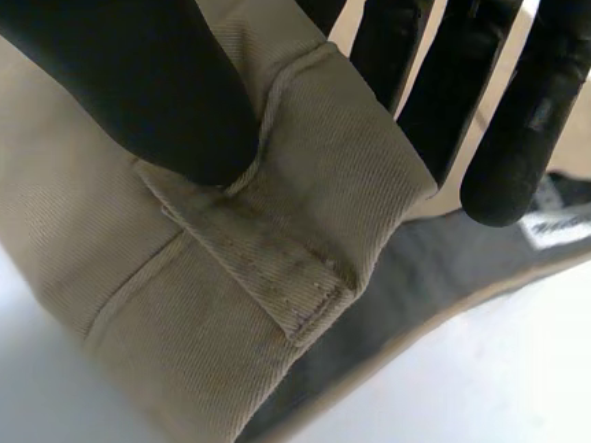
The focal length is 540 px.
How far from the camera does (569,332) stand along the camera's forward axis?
209mm

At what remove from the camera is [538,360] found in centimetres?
19.3

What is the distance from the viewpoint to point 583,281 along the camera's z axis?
0.231m

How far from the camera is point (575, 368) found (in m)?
0.199

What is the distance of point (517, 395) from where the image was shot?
179mm

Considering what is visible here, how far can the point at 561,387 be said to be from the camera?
190 mm

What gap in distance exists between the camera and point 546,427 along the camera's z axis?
6.96 inches
